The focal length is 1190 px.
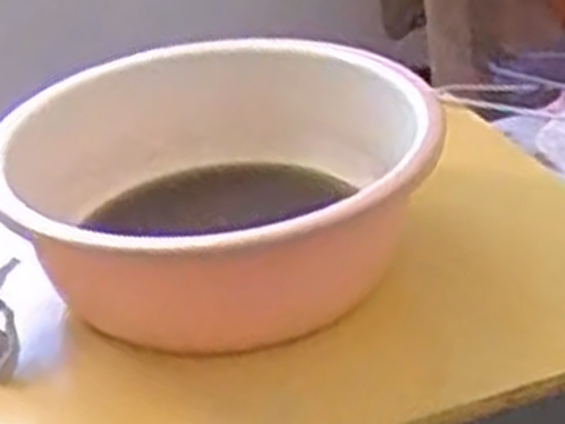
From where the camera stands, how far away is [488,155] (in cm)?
93.3

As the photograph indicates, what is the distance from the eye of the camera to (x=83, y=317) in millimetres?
790

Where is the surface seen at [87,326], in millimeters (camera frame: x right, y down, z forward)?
(-130, 76, 783)

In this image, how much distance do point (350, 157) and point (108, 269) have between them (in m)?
0.20

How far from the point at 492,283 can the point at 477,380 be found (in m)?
0.10

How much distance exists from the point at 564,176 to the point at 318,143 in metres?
0.20

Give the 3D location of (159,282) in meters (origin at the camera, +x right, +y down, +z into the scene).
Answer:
(-0.081, 0.046, 0.774)

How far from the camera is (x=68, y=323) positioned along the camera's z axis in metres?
0.79

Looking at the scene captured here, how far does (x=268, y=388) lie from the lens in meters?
0.73

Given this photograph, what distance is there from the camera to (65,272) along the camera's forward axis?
791mm

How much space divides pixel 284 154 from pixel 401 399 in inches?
10.42

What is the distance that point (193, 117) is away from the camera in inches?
34.84

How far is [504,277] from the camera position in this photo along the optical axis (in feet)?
2.58

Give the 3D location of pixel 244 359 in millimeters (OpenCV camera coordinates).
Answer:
(-24, 93, 746)

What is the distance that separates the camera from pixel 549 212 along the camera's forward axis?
0.87 meters

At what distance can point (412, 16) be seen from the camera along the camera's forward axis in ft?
4.99

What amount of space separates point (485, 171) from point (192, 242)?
1.050ft
